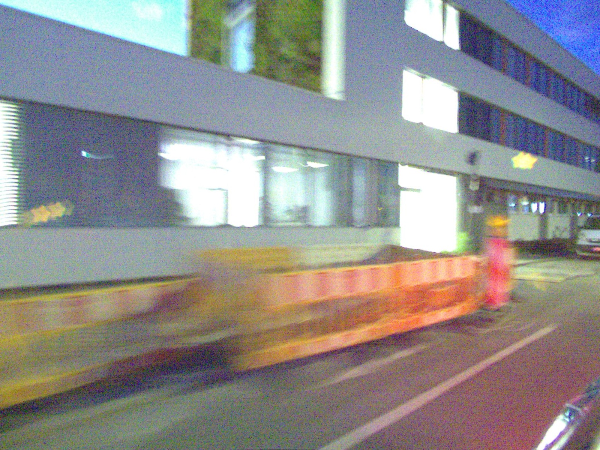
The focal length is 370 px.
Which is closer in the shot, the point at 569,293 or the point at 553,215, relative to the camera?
the point at 569,293

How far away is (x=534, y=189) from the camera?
21716 millimetres

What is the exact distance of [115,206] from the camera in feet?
25.6

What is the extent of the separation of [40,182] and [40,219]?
0.70 metres

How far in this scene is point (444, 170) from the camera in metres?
15.6

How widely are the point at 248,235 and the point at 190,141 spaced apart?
8.98 feet

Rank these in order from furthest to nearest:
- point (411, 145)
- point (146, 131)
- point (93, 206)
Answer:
point (411, 145), point (146, 131), point (93, 206)

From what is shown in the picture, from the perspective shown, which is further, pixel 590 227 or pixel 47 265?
pixel 590 227

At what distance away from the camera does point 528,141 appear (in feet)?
69.4

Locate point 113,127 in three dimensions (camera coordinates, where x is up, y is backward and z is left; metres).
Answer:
(2.01, -7.76, 4.01)

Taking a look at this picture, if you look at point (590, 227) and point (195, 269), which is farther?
point (590, 227)

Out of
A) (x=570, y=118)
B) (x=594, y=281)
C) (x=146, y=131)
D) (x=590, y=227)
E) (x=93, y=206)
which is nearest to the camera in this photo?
(x=93, y=206)

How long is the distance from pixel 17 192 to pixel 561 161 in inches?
1075

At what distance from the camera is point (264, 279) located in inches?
337

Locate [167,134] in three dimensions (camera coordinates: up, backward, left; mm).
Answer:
(2031, -8467, 3086)

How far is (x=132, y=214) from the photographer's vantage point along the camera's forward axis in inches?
318

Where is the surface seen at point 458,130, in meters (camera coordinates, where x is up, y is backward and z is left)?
(3.86, -16.24, -6.69)

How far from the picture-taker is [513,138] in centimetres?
2026

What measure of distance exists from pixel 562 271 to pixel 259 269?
34.7 ft

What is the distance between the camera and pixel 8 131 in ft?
21.7

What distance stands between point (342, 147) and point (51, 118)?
797 centimetres

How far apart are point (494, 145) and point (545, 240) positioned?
246 inches

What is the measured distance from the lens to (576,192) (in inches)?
1026
